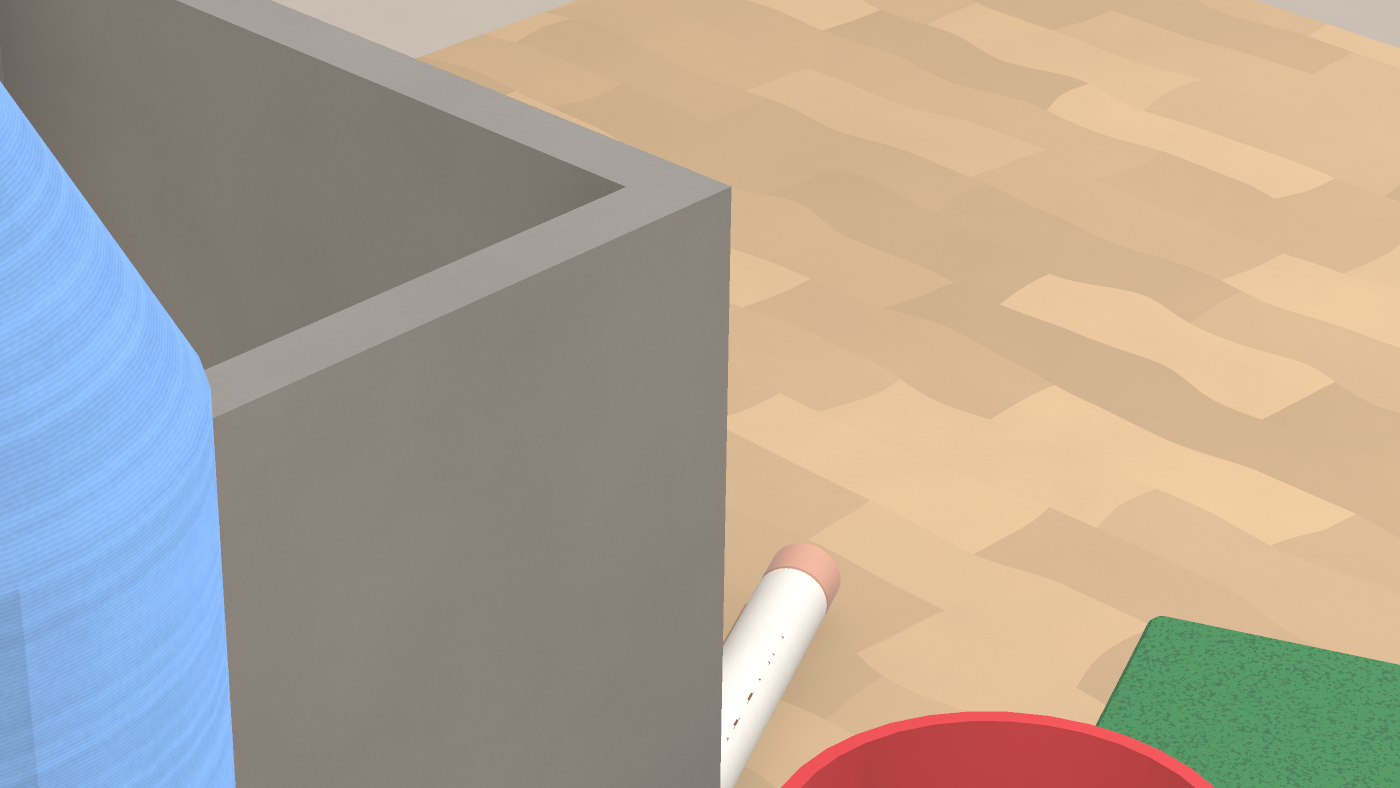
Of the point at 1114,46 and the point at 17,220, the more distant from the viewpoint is the point at 1114,46.
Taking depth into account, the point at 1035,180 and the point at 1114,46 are 0.105 meters apart.
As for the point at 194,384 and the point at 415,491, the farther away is the point at 415,491.
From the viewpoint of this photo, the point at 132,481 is 0.358 meters away.
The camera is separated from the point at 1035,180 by 0.985 meters.
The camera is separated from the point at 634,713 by 0.609 meters.
